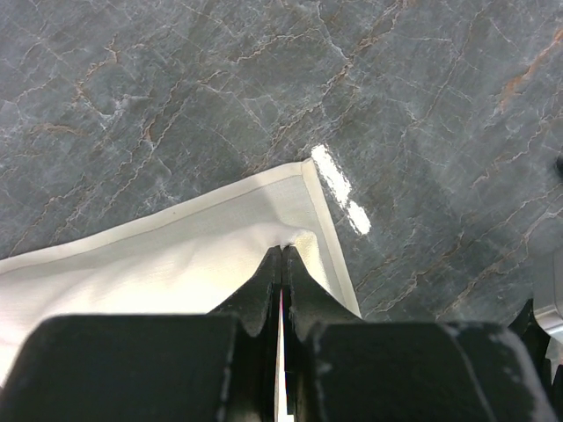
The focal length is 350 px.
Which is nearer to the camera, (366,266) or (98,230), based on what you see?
(98,230)

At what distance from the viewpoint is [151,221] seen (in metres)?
0.237

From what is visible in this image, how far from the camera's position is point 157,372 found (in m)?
0.032

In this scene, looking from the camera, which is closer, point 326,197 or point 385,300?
point 326,197

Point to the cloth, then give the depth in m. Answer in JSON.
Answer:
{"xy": [176, 255], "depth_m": 0.229}

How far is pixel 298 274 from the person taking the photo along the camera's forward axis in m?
0.111

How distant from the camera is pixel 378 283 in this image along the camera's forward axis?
264 mm

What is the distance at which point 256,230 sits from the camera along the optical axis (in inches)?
9.05

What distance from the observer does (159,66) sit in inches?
8.50

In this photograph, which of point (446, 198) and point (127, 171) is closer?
point (127, 171)

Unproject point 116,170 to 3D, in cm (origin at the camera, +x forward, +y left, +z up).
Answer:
(22.7, 11.3, 2.8)

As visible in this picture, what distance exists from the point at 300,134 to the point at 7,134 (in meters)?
0.187

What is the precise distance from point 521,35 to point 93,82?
0.284 m

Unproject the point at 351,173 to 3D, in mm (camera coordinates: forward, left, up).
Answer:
(243, -45, 27)

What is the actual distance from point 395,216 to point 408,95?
0.085 m

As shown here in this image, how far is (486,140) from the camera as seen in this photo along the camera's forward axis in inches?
9.71

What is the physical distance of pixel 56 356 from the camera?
0.106 feet

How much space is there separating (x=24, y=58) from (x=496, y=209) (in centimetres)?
33.6
